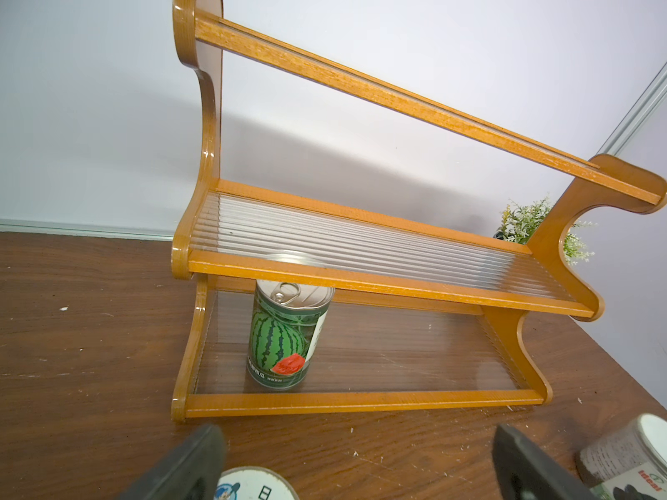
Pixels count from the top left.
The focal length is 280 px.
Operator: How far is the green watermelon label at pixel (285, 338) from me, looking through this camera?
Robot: 10.3 inches
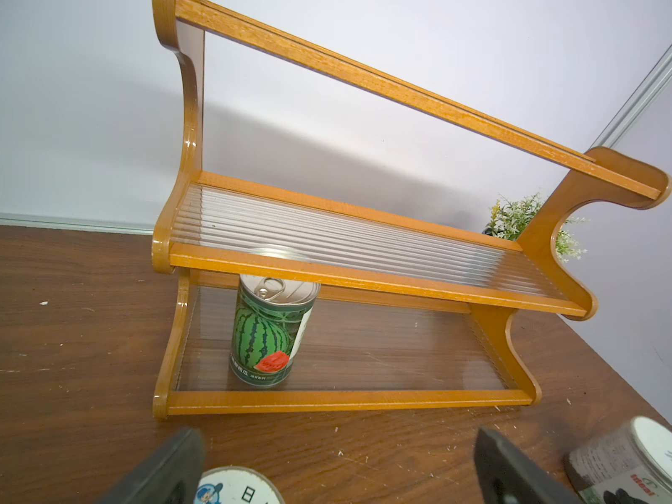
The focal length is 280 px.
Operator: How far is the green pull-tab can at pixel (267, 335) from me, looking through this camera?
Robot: 10.0 inches
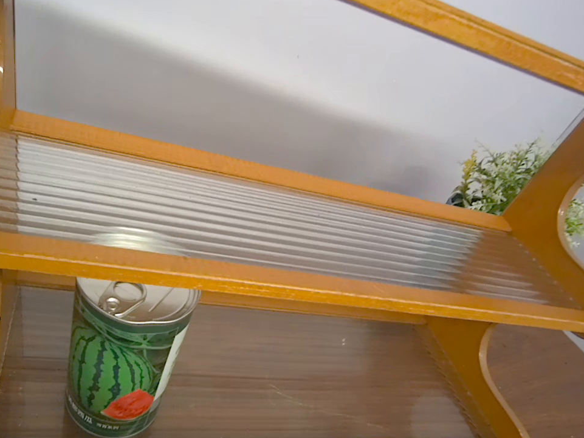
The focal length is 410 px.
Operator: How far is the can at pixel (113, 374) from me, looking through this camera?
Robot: 8.7 inches
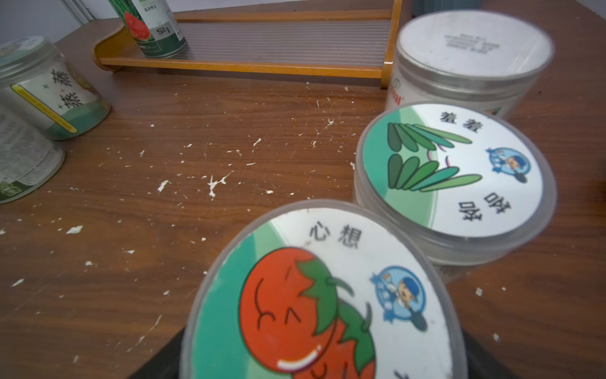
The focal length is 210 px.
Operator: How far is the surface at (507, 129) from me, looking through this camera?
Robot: 4.0 inches
